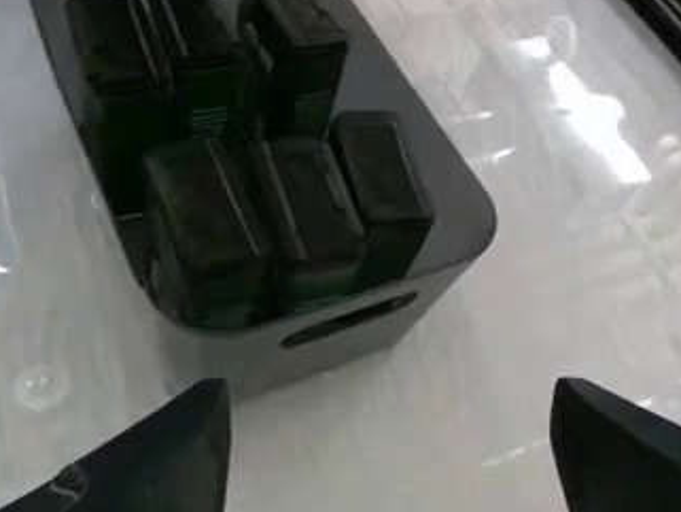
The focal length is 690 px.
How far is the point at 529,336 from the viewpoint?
1.132ft

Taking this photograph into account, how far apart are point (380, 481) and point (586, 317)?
148mm

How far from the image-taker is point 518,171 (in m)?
0.41

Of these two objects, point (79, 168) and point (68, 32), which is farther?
point (79, 168)

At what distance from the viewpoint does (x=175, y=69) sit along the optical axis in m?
0.28

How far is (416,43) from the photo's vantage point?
462 mm

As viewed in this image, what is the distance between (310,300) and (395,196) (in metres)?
0.05

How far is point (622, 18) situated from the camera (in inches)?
20.91

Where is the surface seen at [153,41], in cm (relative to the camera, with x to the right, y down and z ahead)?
(-7.5, -8.6, 28.3)

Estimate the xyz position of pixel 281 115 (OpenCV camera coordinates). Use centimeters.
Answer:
(-2.8, -6.5, 32.8)

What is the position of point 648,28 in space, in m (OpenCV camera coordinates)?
(0.233, -0.171, 0.531)

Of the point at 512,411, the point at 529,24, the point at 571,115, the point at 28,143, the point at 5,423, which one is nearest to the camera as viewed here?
the point at 5,423

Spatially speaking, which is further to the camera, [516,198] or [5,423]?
[516,198]

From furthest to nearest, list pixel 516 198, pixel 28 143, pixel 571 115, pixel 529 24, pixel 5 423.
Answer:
pixel 529 24 → pixel 571 115 → pixel 516 198 → pixel 28 143 → pixel 5 423

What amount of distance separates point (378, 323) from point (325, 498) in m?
0.07

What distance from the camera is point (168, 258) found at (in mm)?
237

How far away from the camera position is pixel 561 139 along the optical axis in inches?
17.17

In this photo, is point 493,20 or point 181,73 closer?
point 181,73

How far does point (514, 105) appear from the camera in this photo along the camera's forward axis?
17.56 inches

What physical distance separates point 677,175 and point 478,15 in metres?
0.17

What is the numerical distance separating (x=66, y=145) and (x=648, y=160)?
1.137ft

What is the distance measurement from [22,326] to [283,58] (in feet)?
0.53

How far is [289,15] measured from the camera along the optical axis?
1.008ft
